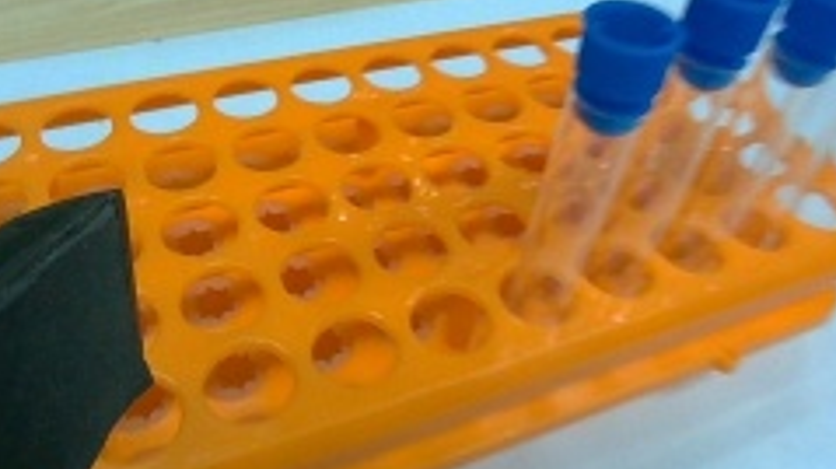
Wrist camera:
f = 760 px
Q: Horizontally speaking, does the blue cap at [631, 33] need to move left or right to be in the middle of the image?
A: Left.
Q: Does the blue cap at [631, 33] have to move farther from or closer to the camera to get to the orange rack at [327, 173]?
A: Farther.
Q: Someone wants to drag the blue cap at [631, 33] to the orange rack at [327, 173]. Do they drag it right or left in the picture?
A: Left.
